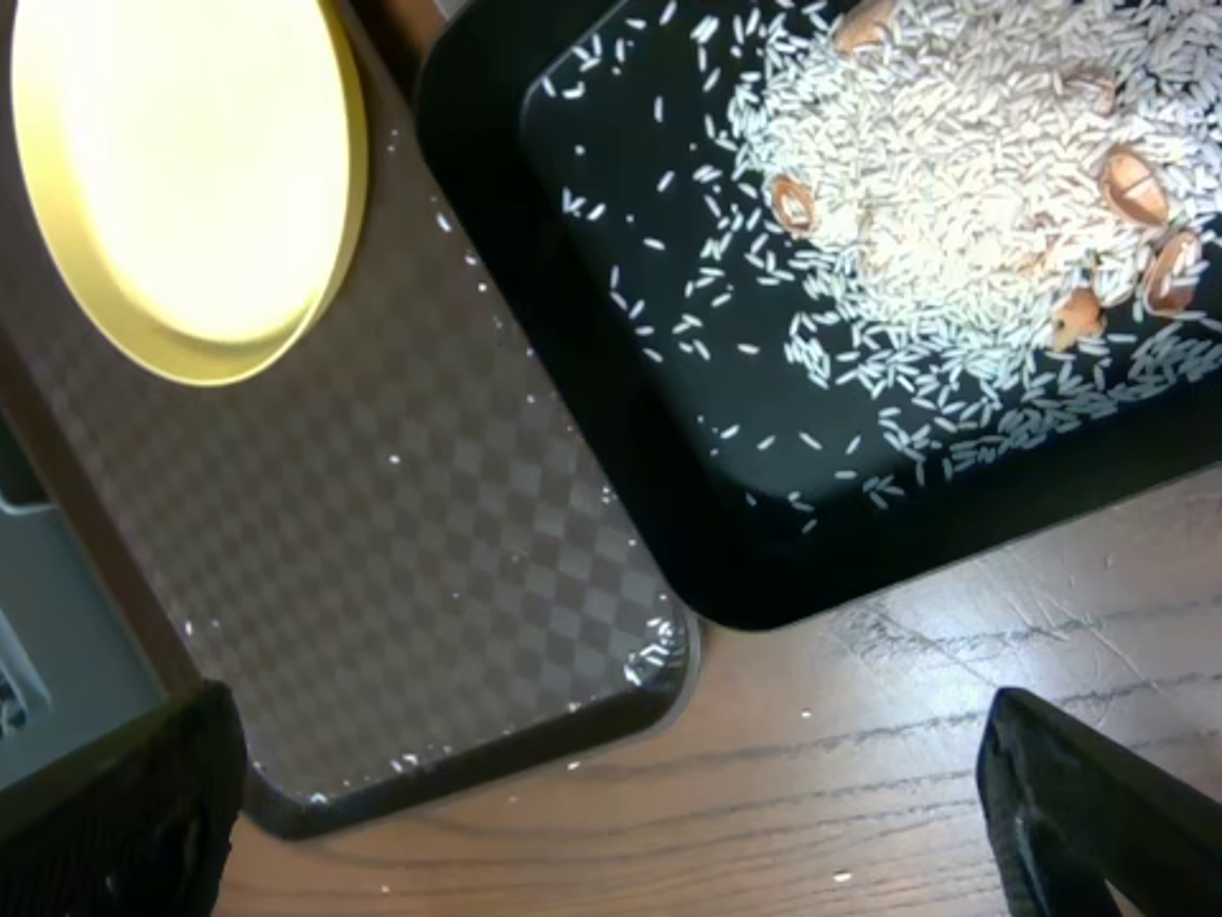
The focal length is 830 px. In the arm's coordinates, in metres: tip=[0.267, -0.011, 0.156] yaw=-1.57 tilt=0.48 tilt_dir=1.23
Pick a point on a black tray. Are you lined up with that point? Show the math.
Black tray: pixel (757, 571)
Where the gripper would land: (858, 438)
Error right in the picture ≈ -0.024 m
Error up in the picture ≈ -0.043 m
Picture right, in the arm's axes = (cos(yaw), sin(yaw)) = (cos(-1.57), sin(-1.57)) = (0.001, -1.000)
Picture up, in the arm's axes = (-sin(yaw), cos(yaw)) = (1.000, 0.001)
Move = error right × picture right + error up × picture up = -0.024 × (0.001, -1.000) + (-0.043) × (1.000, 0.001) = (-0.043, 0.024) m
Goal = tip + move = (0.267, -0.011) + (-0.043, 0.024) = (0.224, 0.013) m
Length of the move = √((-0.043)² + 0.024²) = 0.049 m
Lined up (within 0.02 m)? 0.049 ≥ 0.02, so no
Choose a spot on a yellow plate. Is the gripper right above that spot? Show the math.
Yellow plate: pixel (187, 98)
Where the gripper would land: (858, 438)
Error right in the picture ≈ -0.260 m
Error up in the picture ≈ 0.106 m
Picture right, in the arm's axes = (cos(yaw), sin(yaw)) = (cos(-1.57), sin(-1.57)) = (0.001, -1.000)
Picture up, in the arm's axes = (-sin(yaw), cos(yaw)) = (1.000, 0.001)
Move = error right × picture right + error up × picture up = -0.260 × (0.001, -1.000) + 0.106 × (1.000, 0.001) = (0.106, 0.260) m
Goal = tip + move = (0.267, -0.011) + (0.106, 0.260) = (0.373, 0.249) m
Length of the move = √(0.106² + 0.260²) = 0.281 m
Lined up (within 0.02 m)? 0.281 ≥ 0.02, so no
